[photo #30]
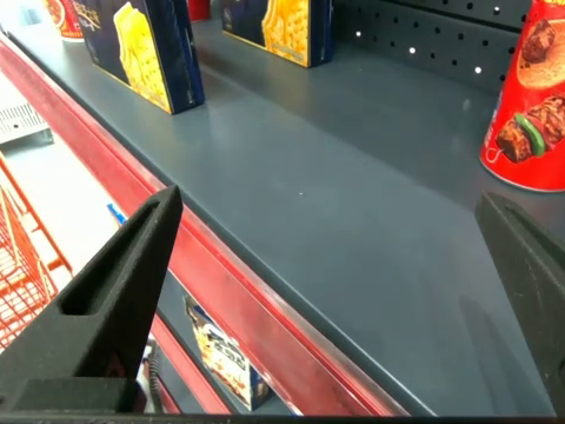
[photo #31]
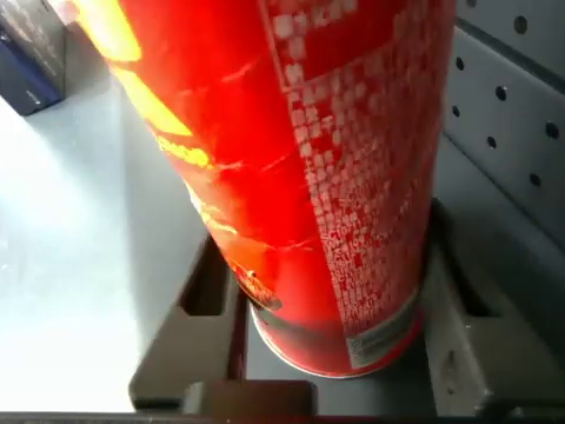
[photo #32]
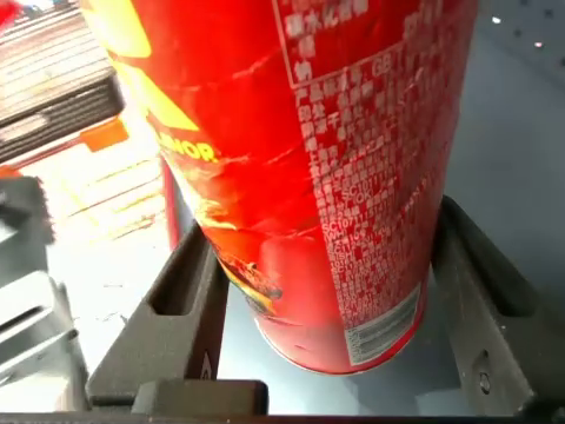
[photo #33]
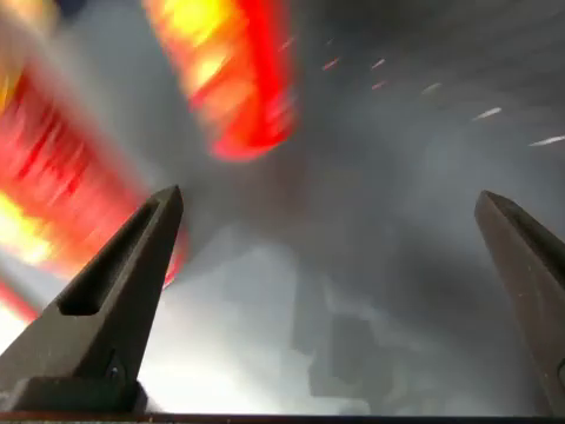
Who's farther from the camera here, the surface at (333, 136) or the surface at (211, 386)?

The surface at (333, 136).

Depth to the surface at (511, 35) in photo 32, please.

About 0.31m.

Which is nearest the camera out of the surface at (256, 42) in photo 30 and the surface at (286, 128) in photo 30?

The surface at (286, 128) in photo 30.

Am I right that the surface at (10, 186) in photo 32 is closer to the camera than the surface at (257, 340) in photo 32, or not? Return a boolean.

False

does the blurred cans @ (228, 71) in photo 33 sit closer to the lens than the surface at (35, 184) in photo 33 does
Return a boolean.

False

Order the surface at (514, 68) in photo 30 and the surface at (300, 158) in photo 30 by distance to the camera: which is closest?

The surface at (514, 68) in photo 30.

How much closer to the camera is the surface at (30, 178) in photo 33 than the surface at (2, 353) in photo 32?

0.25m.

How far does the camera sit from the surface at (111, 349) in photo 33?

About 0.08m.

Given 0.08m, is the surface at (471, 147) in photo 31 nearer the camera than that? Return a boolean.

False

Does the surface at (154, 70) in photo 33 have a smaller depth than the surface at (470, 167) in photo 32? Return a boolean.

False

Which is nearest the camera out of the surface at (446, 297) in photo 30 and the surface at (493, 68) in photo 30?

The surface at (446, 297) in photo 30.

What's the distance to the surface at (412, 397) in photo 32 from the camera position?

About 0.18m.

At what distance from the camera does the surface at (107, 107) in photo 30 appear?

About 0.34m.

